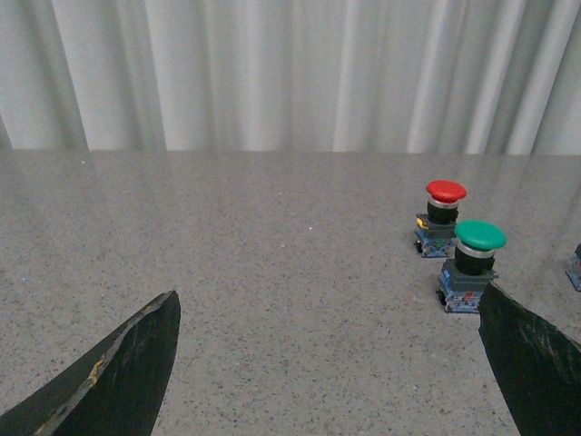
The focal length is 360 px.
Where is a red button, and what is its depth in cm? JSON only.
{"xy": [445, 191], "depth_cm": 35.1}
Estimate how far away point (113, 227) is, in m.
0.44
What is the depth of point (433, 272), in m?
0.36
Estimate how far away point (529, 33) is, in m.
0.60
